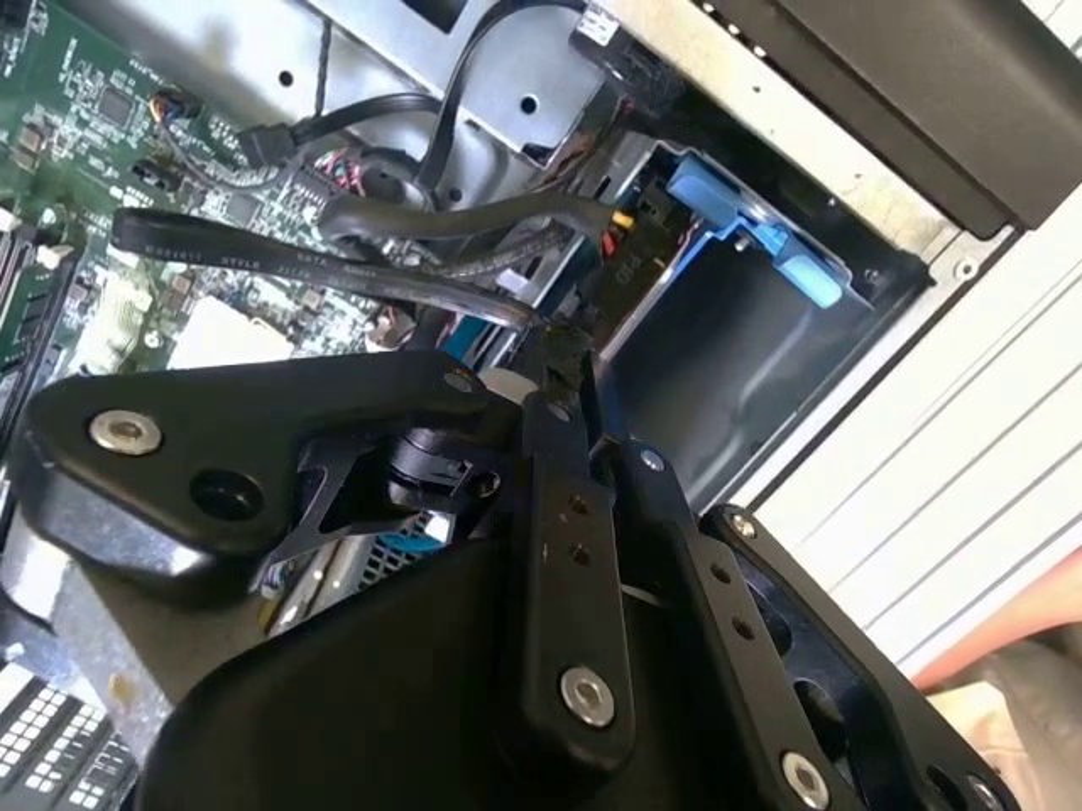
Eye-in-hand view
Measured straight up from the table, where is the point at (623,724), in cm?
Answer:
About 26.2 cm
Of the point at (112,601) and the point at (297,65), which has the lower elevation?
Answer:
The point at (297,65)
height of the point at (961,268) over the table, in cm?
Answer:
About 16.4 cm
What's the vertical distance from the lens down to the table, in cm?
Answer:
About 30.6 cm
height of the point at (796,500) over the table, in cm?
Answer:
About 0.0 cm
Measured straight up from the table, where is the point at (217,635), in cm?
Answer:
About 25.6 cm
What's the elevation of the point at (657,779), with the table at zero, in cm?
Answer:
About 26.3 cm
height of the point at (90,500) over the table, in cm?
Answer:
About 25.3 cm
